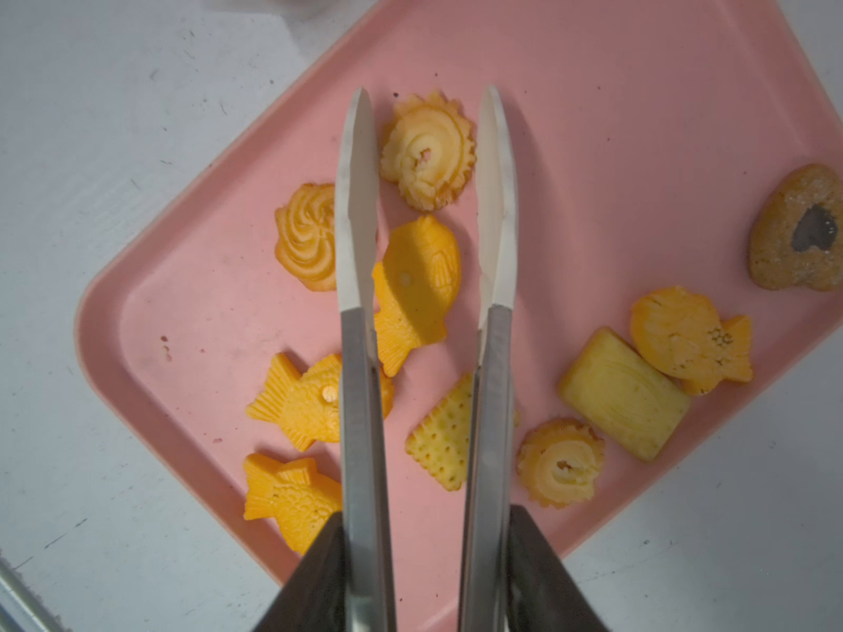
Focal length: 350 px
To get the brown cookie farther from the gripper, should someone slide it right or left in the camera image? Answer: Right
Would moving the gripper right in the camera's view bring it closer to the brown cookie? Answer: Yes
